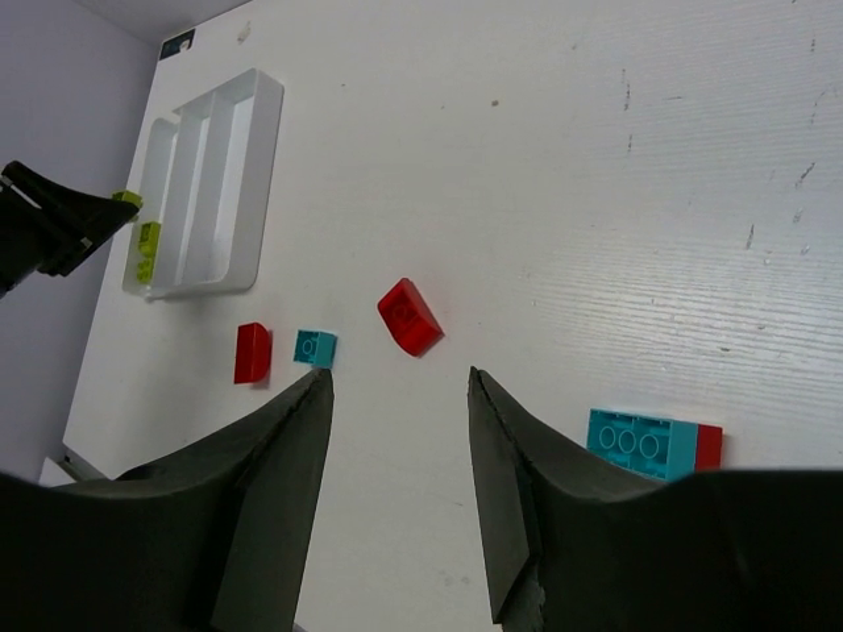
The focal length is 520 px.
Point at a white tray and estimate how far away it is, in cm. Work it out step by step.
Location: (206, 178)
Edge pixels: (187, 293), (222, 86)
Span in pixels = √((222 − 187)² + (293 − 86)²) = 210 px
Real span ≈ 27.4 cm
Depth = focal length × real span ÷ span in pixels = 520 × 27.4 ÷ 210 = 67.8 cm
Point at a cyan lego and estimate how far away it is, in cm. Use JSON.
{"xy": [656, 448], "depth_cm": 27.2}
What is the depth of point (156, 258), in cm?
69.1
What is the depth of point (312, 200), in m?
0.55
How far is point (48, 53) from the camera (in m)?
0.79
